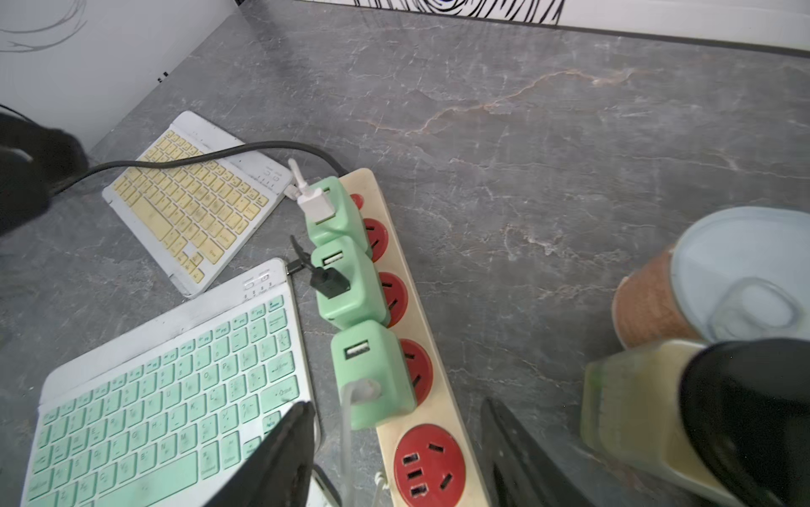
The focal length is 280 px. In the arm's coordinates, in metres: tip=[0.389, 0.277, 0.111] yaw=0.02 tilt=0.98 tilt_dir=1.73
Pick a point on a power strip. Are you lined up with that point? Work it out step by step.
Power strip: pixel (437, 410)
Spot straight below the gripper: (421, 416)
Gap right in the picture ≈ 0.008 m
Gap up in the picture ≈ 0.003 m
Picture right, in the arm's axes = (cos(yaw), sin(yaw)) = (cos(0.02), sin(0.02)) = (1.000, 0.020)
Picture up, in the arm's axes = (-sin(yaw), cos(yaw)) = (-0.020, 1.000)
Move = gap right · picture right + gap up · picture up = 0.008 · (1.000, 0.020) + 0.003 · (-0.020, 1.000) = (0.008, 0.003) m
Goal = tip + move = (0.389, 0.277) + (0.008, 0.003) = (0.397, 0.280) m
Distance to move = √(0.008² + 0.003²) = 0.009 m
Lined up (within 0.02 m)? 0.009 < 0.02, so yes
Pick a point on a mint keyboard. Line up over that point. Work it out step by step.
Mint keyboard: pixel (164, 428)
Spot straight below the gripper: (421, 416)
Gap right in the picture ≈ -0.199 m
Gap up in the picture ≈ -0.009 m
Picture right, in the arm's axes = (cos(yaw), sin(yaw)) = (cos(0.02), sin(0.02)) = (1.000, 0.020)
Picture up, in the arm's axes = (-sin(yaw), cos(yaw)) = (-0.020, 1.000)
Move = gap right · picture right + gap up · picture up = -0.199 · (1.000, 0.020) + (-0.009) · (-0.020, 1.000) = (-0.199, -0.013) m
Goal = tip + move = (0.389, 0.277) + (-0.199, -0.013) = (0.190, 0.264) m
Distance to move = √((-0.199)² + (-0.013)²) = 0.199 m
Already lined up (within 0.02 m)? 0.199 ≥ 0.02, so no
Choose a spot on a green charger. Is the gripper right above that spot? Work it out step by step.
Green charger: pixel (367, 349)
Spot straight below the gripper: (421, 416)
Gap right in the picture ≈ -0.020 m
Gap up in the picture ≈ 0.024 m
Picture right, in the arm's axes = (cos(yaw), sin(yaw)) = (cos(0.02), sin(0.02)) = (1.000, 0.020)
Picture up, in the arm's axes = (-sin(yaw), cos(yaw)) = (-0.020, 1.000)
Move = gap right · picture right + gap up · picture up = -0.020 · (1.000, 0.020) + 0.024 · (-0.020, 1.000) = (-0.020, 0.024) m
Goal = tip + move = (0.389, 0.277) + (-0.020, 0.024) = (0.369, 0.301) m
Distance to move = √((-0.020)² + 0.024²) = 0.031 m
Lined up (within 0.02 m)? 0.031 ≥ 0.02, so no
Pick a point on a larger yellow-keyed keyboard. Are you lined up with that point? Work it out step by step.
Larger yellow-keyed keyboard: pixel (198, 206)
Spot straight below the gripper: (421, 416)
Gap right in the picture ≈ -0.241 m
Gap up in the picture ≈ 0.186 m
Picture right, in the arm's axes = (cos(yaw), sin(yaw)) = (cos(0.02), sin(0.02)) = (1.000, 0.020)
Picture up, in the arm's axes = (-sin(yaw), cos(yaw)) = (-0.020, 1.000)
Move = gap right · picture right + gap up · picture up = -0.241 · (1.000, 0.020) + 0.186 · (-0.020, 1.000) = (-0.245, 0.181) m
Goal = tip + move = (0.389, 0.277) + (-0.245, 0.181) = (0.144, 0.458) m
Distance to move = √((-0.245)² + 0.181²) = 0.305 m
Lined up (within 0.02 m)? 0.305 ≥ 0.02, so no
